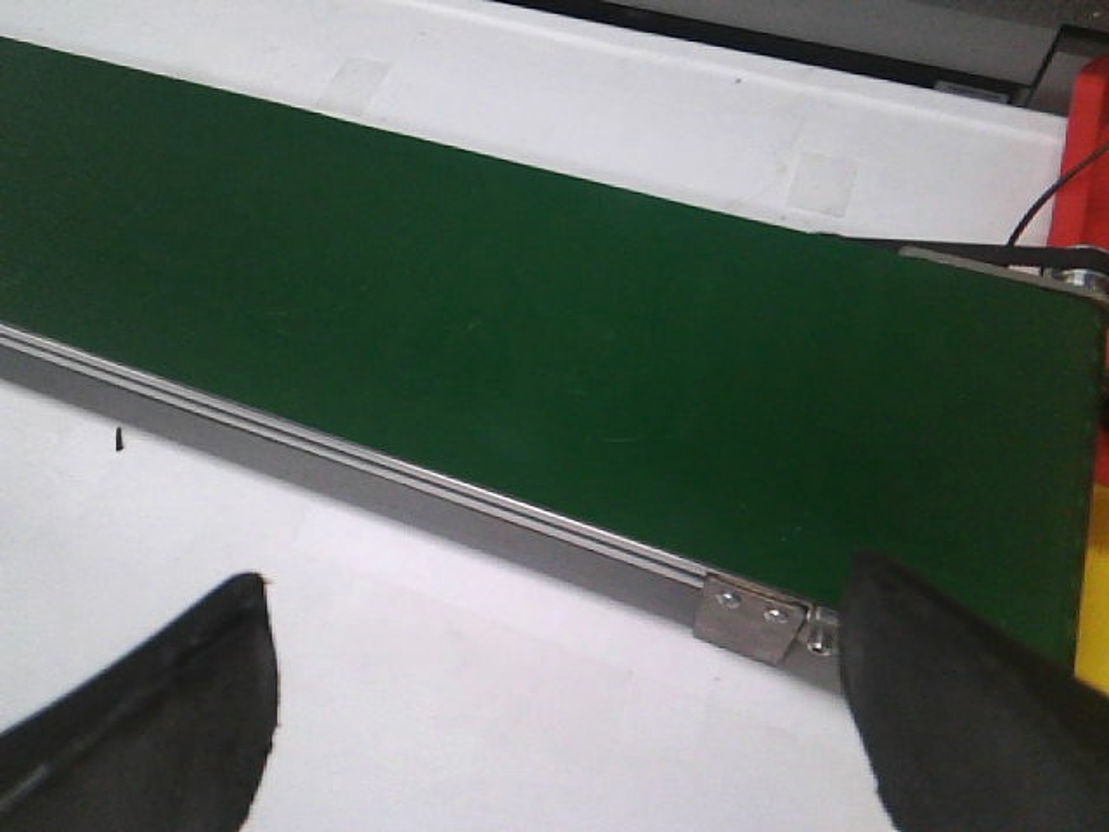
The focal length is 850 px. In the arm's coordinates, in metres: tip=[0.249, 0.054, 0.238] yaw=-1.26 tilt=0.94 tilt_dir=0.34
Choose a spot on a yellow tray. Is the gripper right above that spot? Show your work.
Yellow tray: pixel (1096, 607)
Where the gripper would land: (593, 806)
Error right in the image ≈ 0.196 m
Error up in the image ≈ 0.076 m
Image right, in the arm's axes = (cos(yaw), sin(yaw)) = (cos(-1.26), sin(-1.26)) = (0.306, -0.952)
Image up, in the arm's axes = (-sin(yaw), cos(yaw)) = (0.952, 0.306)
Move = error right × image right + error up × image up = 0.196 × (0.306, -0.952) + 0.076 × (0.952, 0.306) = (0.132, -0.163) m
Target = tip + move = (0.249, 0.054) + (0.132, -0.163) = (0.381, -0.109) m
Distance to move = √(0.132² + (-0.163)²) = 0.210 m
Lined up (within 0.02 m)? 0.210 ≥ 0.02, so no
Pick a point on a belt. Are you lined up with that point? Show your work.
Belt: pixel (522, 331)
Where the gripper would land: (593, 806)
Error right in the image ≈ -0.021 m
Error up in the image ≈ 0.164 m
Image right, in the arm's axes = (cos(yaw), sin(yaw)) = (cos(-1.26), sin(-1.26)) = (0.306, -0.952)
Image up, in the arm's axes = (-sin(yaw), cos(yaw)) = (0.952, 0.306)
Move = error right × image right + error up × image up = -0.021 × (0.306, -0.952) + 0.164 × (0.952, 0.306) = (0.150, 0.070) m
Target = tip + move = (0.249, 0.054) + (0.150, 0.070) = (0.399, 0.124) m
Distance to move = √(0.150² + 0.070²) = 0.166 m
Lined up (within 0.02 m)? 0.166 ≥ 0.02, so no
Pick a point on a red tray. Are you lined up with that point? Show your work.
Red tray: pixel (1090, 122)
Where the gripper would land: (593, 806)
Error right in the image ≈ 0.251 m
Error up in the image ≈ 0.300 m
Image right, in the arm's axes = (cos(yaw), sin(yaw)) = (cos(-1.26), sin(-1.26)) = (0.306, -0.952)
Image up, in the arm's axes = (-sin(yaw), cos(yaw)) = (0.952, 0.306)
Move = error right × image right + error up × image up = 0.251 × (0.306, -0.952) + 0.300 × (0.952, 0.306) = (0.362, -0.147) m
Target = tip + move = (0.249, 0.054) + (0.362, -0.147) = (0.611, -0.093) m
Distance to move = √(0.362² + (-0.147)²) = 0.391 m
Lined up (within 0.02 m)? 0.391 ≥ 0.02, so no
